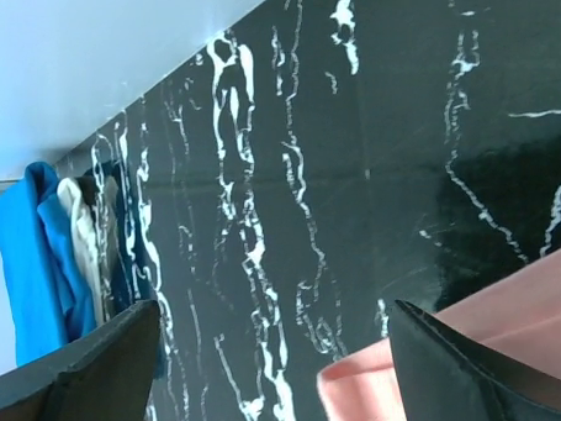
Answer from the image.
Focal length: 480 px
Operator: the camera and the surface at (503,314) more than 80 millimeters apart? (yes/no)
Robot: Yes
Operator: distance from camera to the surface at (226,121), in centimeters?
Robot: About 24.3 centimeters
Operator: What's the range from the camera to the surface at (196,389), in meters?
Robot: About 0.301 meters
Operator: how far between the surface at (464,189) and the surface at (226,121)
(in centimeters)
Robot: About 13.7 centimeters
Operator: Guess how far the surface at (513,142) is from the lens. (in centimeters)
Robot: About 12.7 centimeters
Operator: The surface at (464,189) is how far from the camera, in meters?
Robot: About 0.139 meters
